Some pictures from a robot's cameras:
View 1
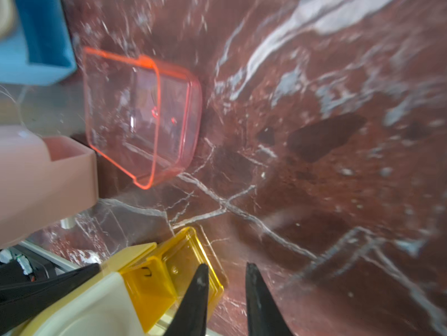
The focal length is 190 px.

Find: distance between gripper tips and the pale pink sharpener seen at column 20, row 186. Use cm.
Distance from the claw tips to the pale pink sharpener seen at column 20, row 186 is estimated at 14.3 cm.
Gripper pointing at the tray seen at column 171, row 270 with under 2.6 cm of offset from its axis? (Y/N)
N.
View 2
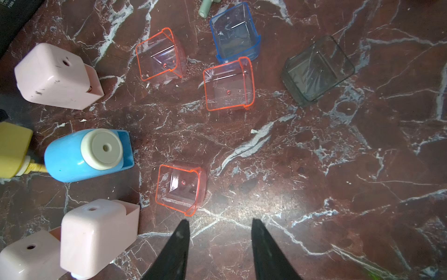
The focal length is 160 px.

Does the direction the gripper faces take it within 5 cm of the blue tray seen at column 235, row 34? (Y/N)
N.
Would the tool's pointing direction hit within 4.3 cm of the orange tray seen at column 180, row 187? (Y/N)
N.
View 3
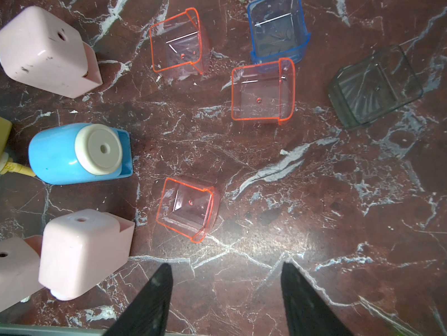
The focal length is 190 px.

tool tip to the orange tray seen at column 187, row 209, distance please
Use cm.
The separation between the fingertips and the orange tray seen at column 187, row 209 measures 15.1 cm.
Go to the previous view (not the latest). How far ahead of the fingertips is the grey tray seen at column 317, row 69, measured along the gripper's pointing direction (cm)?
Ignoring sideways offset, the grey tray seen at column 317, row 69 is ahead of the fingertips along the tool axis by 14.9 cm.
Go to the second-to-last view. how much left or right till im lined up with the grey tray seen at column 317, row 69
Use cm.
Seen from the wrist camera, the grey tray seen at column 317, row 69 is offset from the fingertips by 12.0 cm right.
